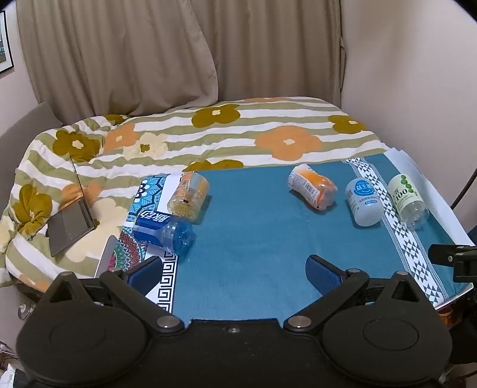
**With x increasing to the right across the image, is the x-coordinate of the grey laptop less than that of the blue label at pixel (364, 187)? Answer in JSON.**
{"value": "yes"}

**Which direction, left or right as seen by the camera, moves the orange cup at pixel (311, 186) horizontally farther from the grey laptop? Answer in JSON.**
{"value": "right"}

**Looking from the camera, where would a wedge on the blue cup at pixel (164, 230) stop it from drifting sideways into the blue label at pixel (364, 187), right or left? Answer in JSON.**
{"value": "right"}

